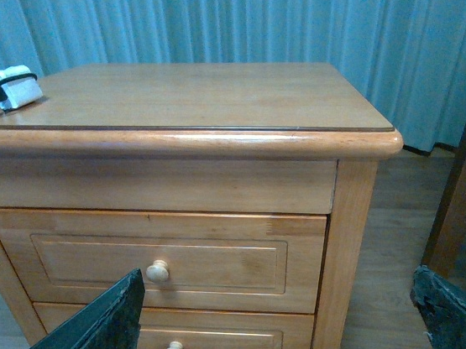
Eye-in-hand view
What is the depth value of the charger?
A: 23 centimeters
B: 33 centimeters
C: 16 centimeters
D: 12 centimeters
B
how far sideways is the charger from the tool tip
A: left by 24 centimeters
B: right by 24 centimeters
A
